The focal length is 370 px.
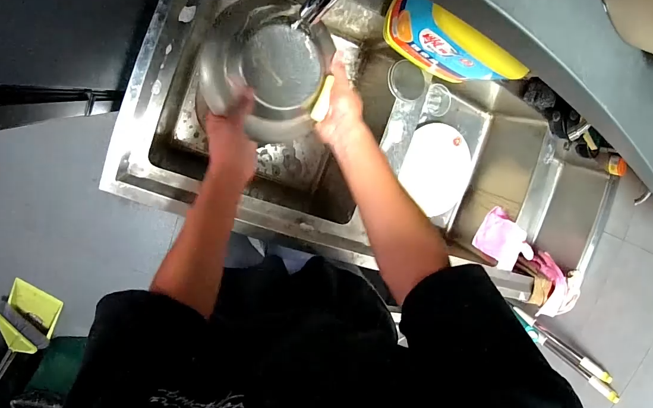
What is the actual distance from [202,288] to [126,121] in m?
0.332

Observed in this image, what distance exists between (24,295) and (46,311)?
0.405 feet

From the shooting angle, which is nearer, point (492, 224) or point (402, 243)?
point (402, 243)

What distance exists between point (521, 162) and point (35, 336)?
6.297ft

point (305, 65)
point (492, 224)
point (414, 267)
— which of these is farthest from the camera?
point (492, 224)

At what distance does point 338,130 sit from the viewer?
1.706 feet

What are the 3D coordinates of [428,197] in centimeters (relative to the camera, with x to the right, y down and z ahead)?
(30.4, -1.7, 105.9)

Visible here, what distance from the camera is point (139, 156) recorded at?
57.9 cm

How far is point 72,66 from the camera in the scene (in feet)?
1.377

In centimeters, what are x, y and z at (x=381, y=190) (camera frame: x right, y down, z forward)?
(7.4, -1.7, 48.6)

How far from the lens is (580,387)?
866mm

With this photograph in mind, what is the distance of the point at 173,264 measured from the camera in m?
0.412

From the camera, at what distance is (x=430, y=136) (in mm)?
1005

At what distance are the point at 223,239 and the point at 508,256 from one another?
773 mm

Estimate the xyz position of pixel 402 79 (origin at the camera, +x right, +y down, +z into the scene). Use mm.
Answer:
(151, -233, 662)

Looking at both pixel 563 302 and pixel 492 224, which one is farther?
pixel 563 302

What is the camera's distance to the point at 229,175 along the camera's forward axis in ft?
1.520

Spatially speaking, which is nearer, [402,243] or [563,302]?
[402,243]

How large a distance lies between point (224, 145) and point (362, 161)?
0.188m

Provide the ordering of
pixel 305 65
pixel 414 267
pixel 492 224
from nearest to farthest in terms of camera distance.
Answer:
pixel 414 267 < pixel 305 65 < pixel 492 224

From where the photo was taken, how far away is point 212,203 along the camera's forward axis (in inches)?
17.78

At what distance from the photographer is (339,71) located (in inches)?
21.33

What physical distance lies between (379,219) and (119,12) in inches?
19.81
